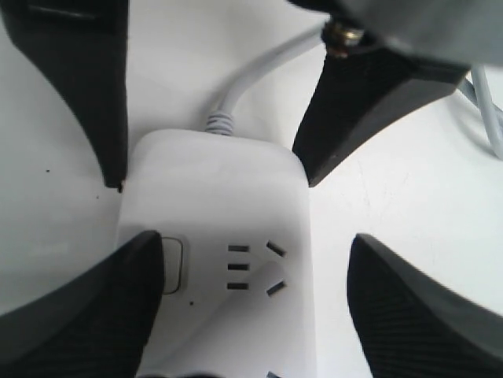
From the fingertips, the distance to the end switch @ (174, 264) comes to 3 centimetres.
